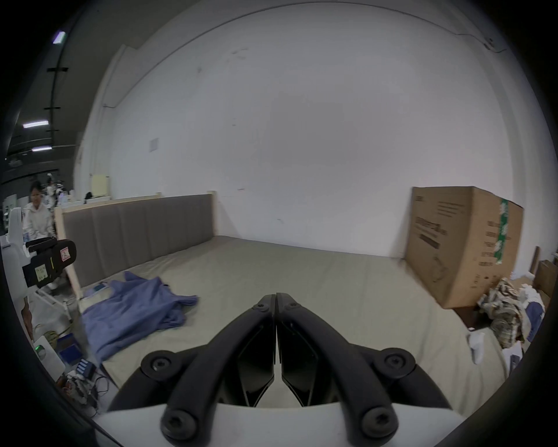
Report the depth value at the spot at (353, 93). Give it in centimetres. 84.5
The spot at (169, 103) is how far from the spot at (228, 312)? Give it in centimetres. 234.0
Where along the depth axis is the spot at (425, 229), counting from the camera? Give it in centimetres. 68.8
Tell me: the spot at (228, 312) or the spot at (232, 292), which is nearer the camera? spot at (228, 312)
